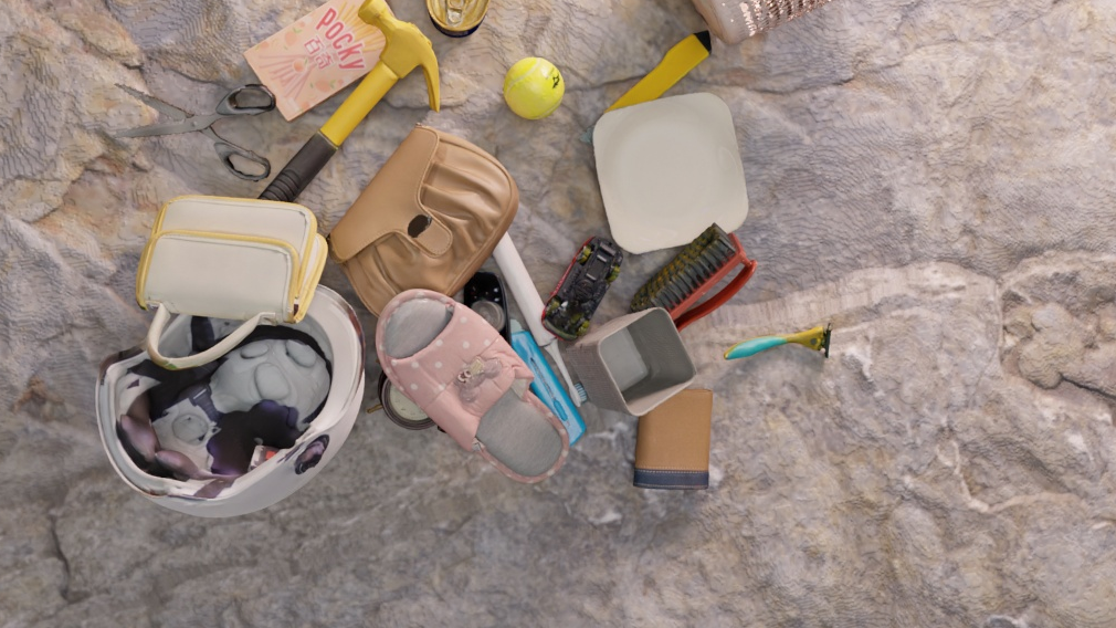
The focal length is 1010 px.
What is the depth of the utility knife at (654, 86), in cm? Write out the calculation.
Edge pixels: (583, 141), (709, 34)
Actual size across the view ≈ 18.5 cm
Apparent size = √((709 - 583)² + (141 - 34)²) = 165 px
Distance = focal length × actual size / apparent size = 1010 × 18.5 / 165 = 113.2 cm
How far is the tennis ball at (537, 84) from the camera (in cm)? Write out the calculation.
Edge pixels: (534, 56), (534, 120)
Actual size across the view ≈ 6.8 cm
Apparent size = 120 - 56 = 64 px
Distance = focal length × actual size / apparent size = 1010 × 6.8 / 64 = 107.3 cm
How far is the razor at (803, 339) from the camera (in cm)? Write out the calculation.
Edge pixels: (727, 350), (829, 347)
Actual size across the view ≈ 11.8 cm
Apparent size = √((829 - 727)² + (350 - 347)²) = 102 px
Distance = focal length × actual size / apparent size = 1010 × 11.8 / 102 = 116.8 cm
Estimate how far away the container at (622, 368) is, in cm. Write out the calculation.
Edge pixels: (585, 391), (680, 335)
Actual size across the view ≈ 11.8 cm
Apparent size = √((680 - 585)² + (391 - 335)²) = 110 px
Distance = focal length × actual size / apparent size = 1010 × 11.8 / 110 = 108.3 cm
